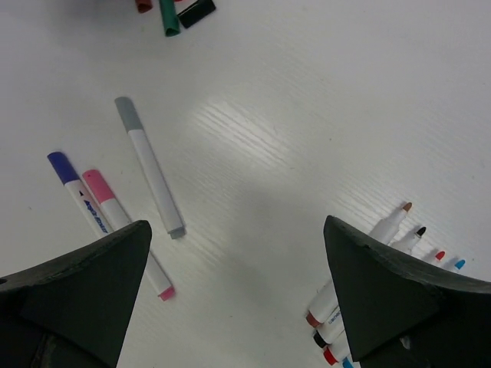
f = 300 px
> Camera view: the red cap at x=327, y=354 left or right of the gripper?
Right, judging by the image.
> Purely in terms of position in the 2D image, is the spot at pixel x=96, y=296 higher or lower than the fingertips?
The spot at pixel x=96, y=296 is lower in the 2D image.
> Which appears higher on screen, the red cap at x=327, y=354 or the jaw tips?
The jaw tips are higher in the photo.
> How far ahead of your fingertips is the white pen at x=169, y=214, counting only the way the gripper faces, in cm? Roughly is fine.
Around 5 centimetres to go.
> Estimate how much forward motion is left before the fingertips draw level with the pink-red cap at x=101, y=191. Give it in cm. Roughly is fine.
7 centimetres along the approach axis.
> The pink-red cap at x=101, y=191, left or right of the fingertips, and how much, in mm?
Maybe 111 millimetres to the left.
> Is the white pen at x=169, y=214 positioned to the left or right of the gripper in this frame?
Left for the white pen at x=169, y=214.
